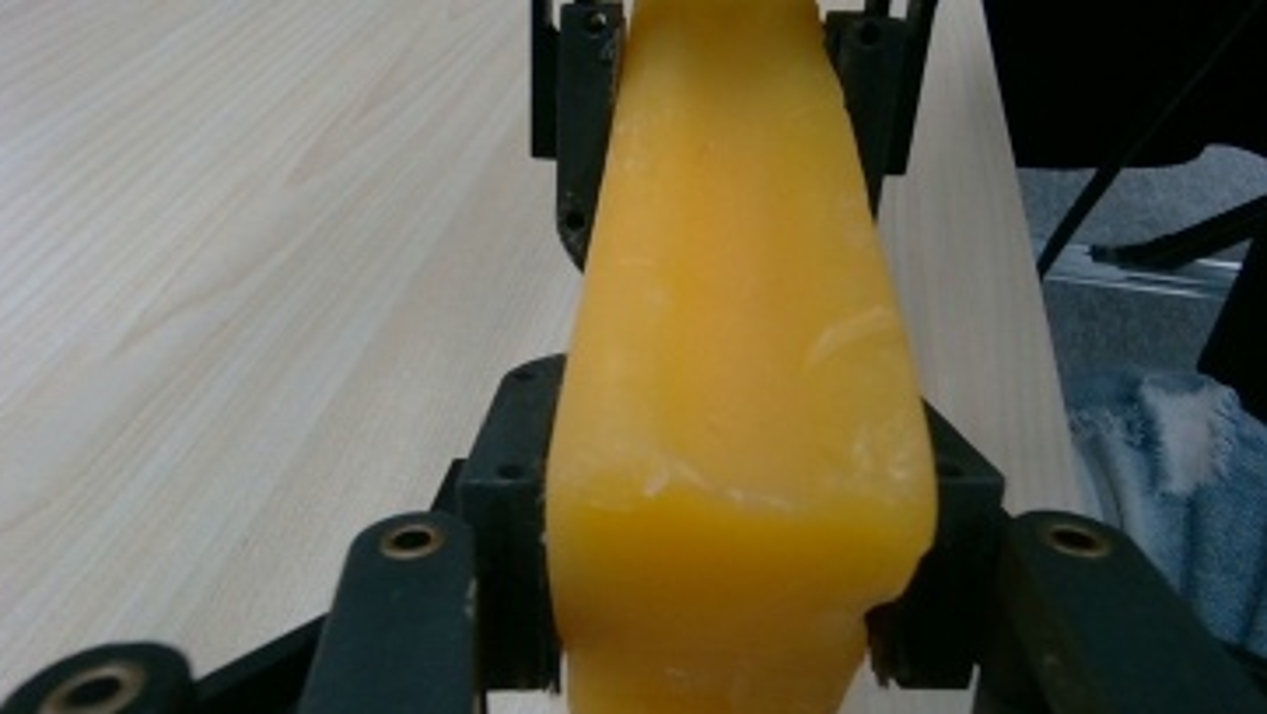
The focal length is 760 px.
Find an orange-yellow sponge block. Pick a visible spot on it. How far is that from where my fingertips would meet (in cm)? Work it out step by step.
Where the fingertips would meet: pixel (698, 411), depth: about 11.4 cm
Orange-yellow sponge block: pixel (743, 495), depth: about 6.0 cm
Ahead = object depth - fingertip depth = 6.0 - 11.4 = -5.4 cm
Right of the fingertips: about -0.1 cm
Down from the fingertips: about 0.3 cm
Straight-line distance = sqrt(ahead^2 + right^2 + down^2) = sqrt((-5.4)^2 + (-0.1)^2 + 0.3^2) = 5.4 cm
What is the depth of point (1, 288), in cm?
23.5
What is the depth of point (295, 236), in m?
0.255
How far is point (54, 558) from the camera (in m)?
0.172
